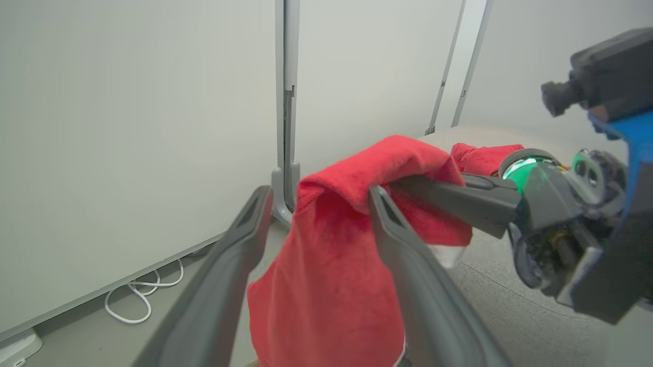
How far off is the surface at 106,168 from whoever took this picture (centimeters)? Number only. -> 49.9
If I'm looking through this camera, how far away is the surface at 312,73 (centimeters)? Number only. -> 78.7
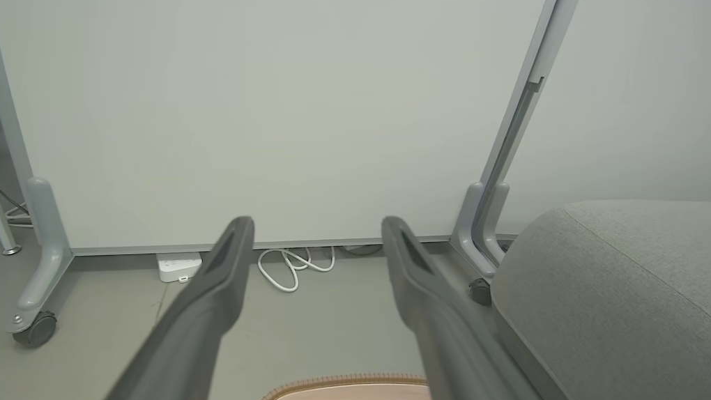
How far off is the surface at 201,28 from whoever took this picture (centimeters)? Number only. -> 54.4
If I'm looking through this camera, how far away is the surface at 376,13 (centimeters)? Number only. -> 61.3
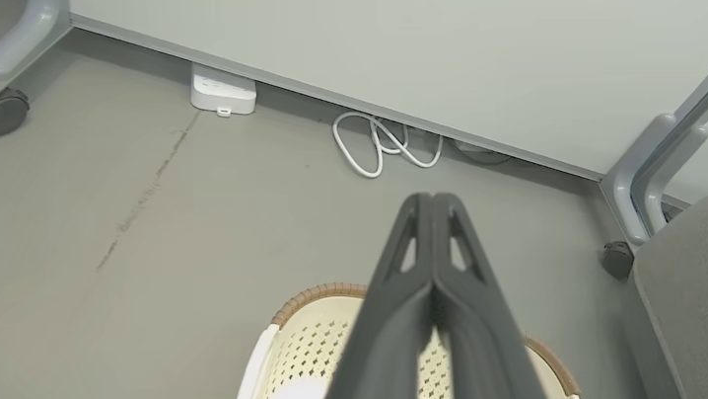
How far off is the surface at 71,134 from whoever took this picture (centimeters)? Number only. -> 69.2
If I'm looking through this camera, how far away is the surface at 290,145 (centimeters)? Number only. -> 78.9
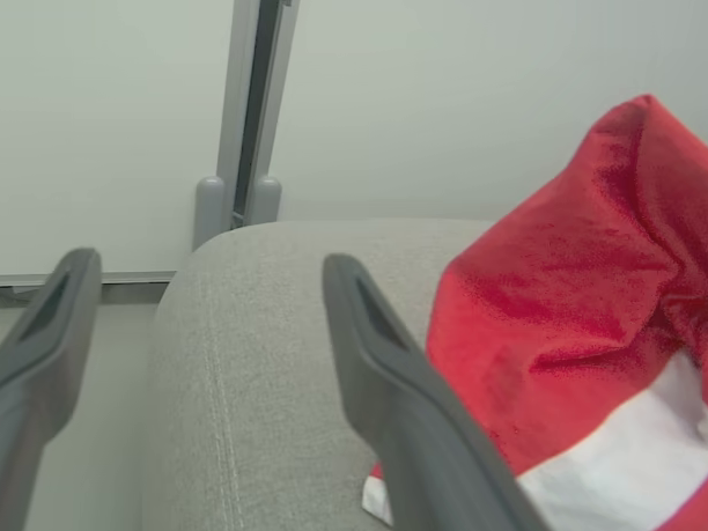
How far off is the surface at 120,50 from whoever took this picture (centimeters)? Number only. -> 59.9
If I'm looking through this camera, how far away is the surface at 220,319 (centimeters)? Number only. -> 38.1
